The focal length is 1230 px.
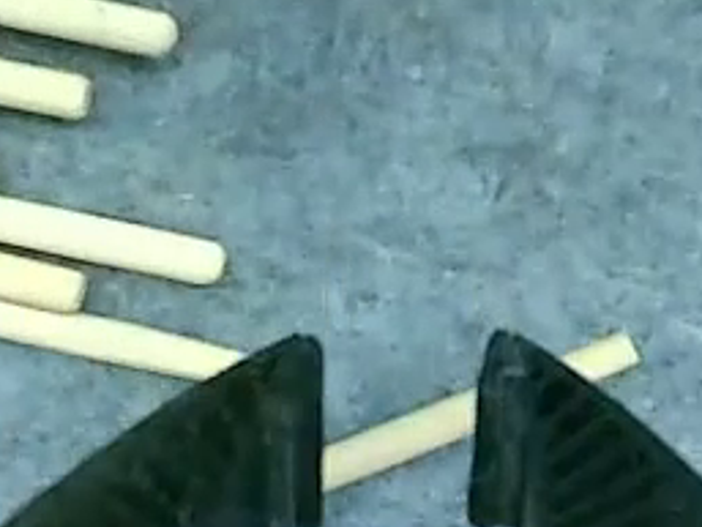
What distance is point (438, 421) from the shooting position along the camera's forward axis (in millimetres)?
165

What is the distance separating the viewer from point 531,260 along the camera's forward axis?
0.159 meters

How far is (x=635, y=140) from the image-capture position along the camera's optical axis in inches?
5.97

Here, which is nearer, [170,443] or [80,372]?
[170,443]

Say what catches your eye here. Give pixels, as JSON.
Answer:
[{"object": "single chopstick", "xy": [602, 359]}]

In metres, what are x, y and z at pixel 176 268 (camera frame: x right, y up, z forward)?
(-0.022, -0.001, 0.159)

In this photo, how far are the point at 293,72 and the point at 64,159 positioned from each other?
0.104 ft

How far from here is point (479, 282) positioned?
16.1 centimetres

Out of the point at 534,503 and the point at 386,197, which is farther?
the point at 386,197

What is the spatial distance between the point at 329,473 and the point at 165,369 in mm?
26

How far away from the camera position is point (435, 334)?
0.164 metres

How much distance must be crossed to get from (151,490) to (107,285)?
0.063 m

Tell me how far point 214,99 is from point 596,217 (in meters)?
0.051

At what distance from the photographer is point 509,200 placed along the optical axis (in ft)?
0.511

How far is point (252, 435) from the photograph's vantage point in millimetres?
115

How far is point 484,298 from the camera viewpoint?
0.162 meters

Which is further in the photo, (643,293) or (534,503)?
(643,293)

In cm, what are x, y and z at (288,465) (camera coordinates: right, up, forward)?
(-0.6, -1.9, 11.7)
